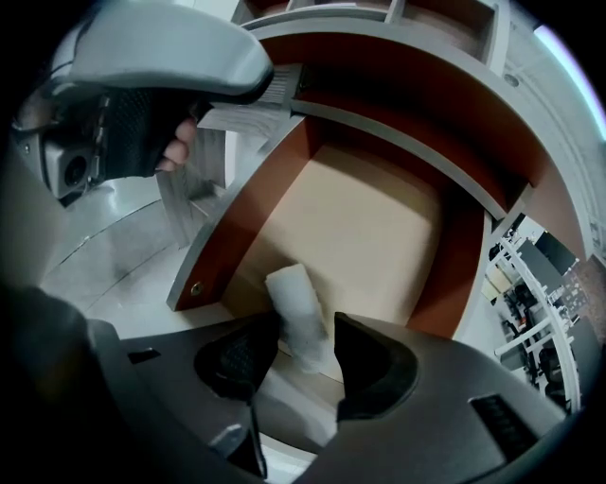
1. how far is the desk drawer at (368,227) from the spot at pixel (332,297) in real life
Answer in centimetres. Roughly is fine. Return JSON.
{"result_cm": 8}
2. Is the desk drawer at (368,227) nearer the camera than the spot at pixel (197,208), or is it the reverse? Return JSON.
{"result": "desk drawer at (368,227)"}
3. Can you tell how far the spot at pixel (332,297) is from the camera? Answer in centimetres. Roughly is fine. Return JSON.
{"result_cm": 13}
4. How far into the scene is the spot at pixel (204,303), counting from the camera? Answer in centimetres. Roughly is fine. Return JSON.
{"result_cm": 11}
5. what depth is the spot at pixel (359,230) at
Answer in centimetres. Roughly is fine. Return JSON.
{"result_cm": 13}
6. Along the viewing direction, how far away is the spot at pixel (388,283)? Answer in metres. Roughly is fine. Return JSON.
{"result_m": 0.12}
